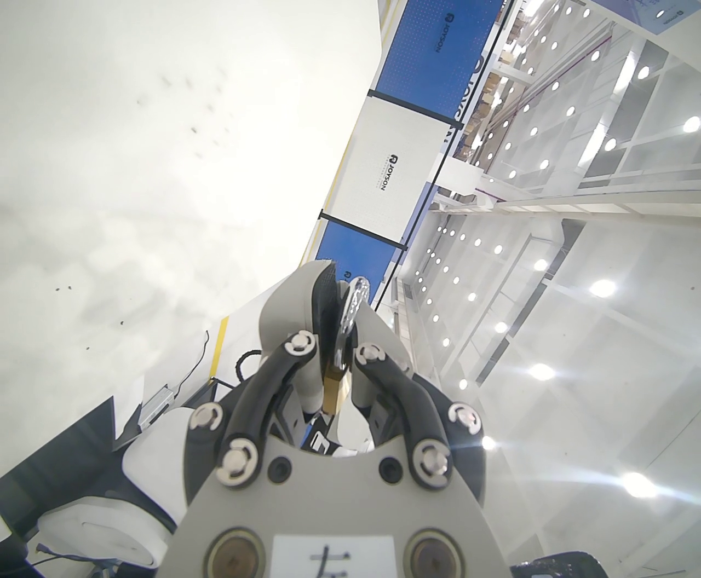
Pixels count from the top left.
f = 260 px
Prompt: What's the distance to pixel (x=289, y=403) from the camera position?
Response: 0.085 meters

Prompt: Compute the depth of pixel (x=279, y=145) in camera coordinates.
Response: 0.356 meters

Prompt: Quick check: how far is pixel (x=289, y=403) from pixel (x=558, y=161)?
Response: 6.635 meters

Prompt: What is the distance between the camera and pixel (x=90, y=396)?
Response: 0.235 meters

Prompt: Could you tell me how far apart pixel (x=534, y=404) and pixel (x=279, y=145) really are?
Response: 5.282 meters

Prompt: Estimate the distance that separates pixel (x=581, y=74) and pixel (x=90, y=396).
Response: 7.725 meters

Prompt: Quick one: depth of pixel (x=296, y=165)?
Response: 0.438 meters

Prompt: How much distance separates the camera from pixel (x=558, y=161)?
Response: 4.679 meters

